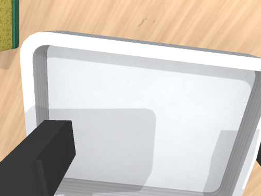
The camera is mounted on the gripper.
Let me check the distance from the tray @ column 150, row 119 to pixel column 153, row 16.
A. 0.04 m
B. 0.07 m
B.
Q: distance between pixel column 120, row 73 and pixel column 1, row 7?
A. 0.01 m
B. 0.04 m
C. 0.08 m
D. 0.02 m
C.
Let me know the depth of the tray @ column 150, row 119.
A. 0.28 m
B. 0.04 m
C. 0.14 m
D. 0.07 m
C.
Which object has the greater depth, pixel column 6, row 13 or pixel column 99, row 126?
A. pixel column 6, row 13
B. pixel column 99, row 126
B.
